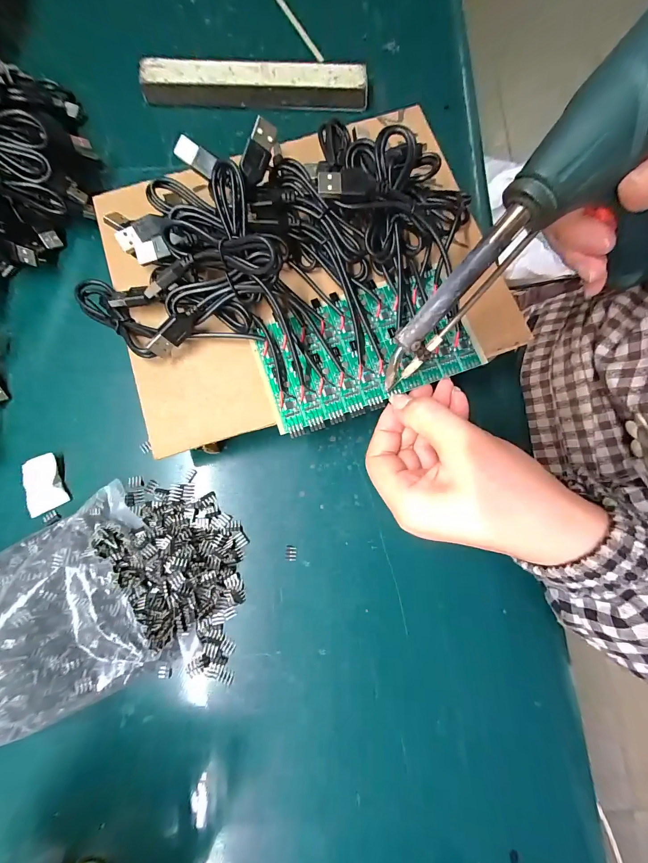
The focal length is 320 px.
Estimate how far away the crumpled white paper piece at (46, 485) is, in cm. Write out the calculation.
Edges: (33, 457), (52, 512)
True size ≈ 4.2 cm
Apparent size = √((52 - 33)² + (512 - 457)²) = 58 px
Distance = focal length × true size / apparent size = 320 × 4.2 / 58 = 23.2 cm
